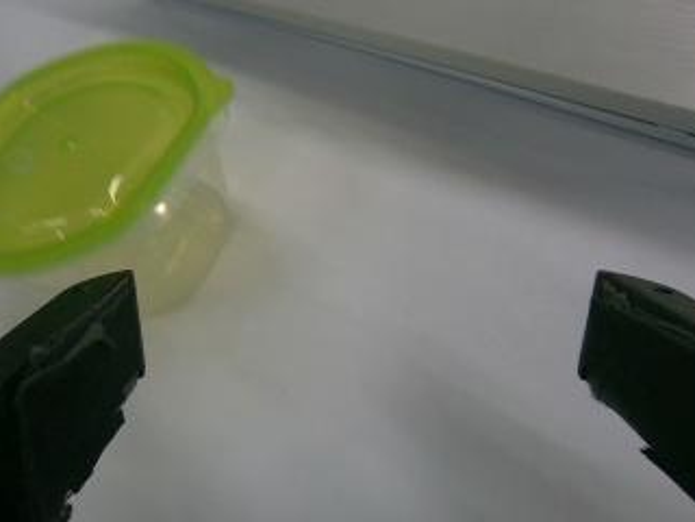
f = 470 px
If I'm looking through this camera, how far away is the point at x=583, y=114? 0.191 m
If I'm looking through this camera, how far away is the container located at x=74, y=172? 0.155 m
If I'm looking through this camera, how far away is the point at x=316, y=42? 0.255 m
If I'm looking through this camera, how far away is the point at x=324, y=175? 0.204 m
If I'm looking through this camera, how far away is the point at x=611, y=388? 0.086 m
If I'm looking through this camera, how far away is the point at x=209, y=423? 0.155 m
